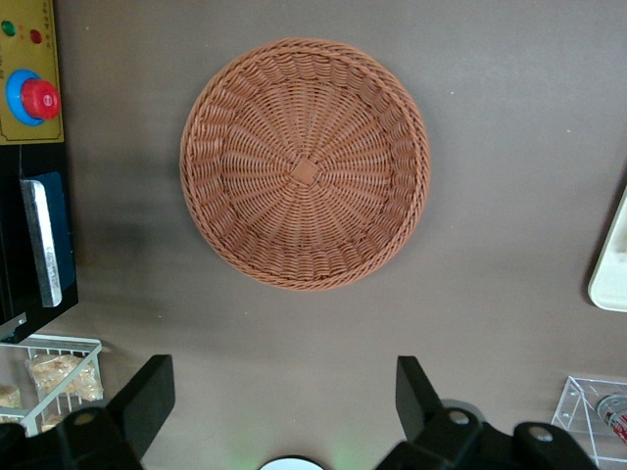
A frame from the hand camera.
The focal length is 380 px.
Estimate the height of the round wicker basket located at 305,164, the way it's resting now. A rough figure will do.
0.06 m
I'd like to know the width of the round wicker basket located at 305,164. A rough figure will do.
0.29 m
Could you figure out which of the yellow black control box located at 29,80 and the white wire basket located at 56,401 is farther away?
The white wire basket
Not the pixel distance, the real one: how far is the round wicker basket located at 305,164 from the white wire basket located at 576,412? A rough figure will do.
0.57 m
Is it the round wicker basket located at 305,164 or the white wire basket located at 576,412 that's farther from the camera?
The white wire basket
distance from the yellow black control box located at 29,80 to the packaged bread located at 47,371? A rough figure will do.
0.43 m
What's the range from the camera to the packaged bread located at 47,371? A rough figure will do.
0.59 m
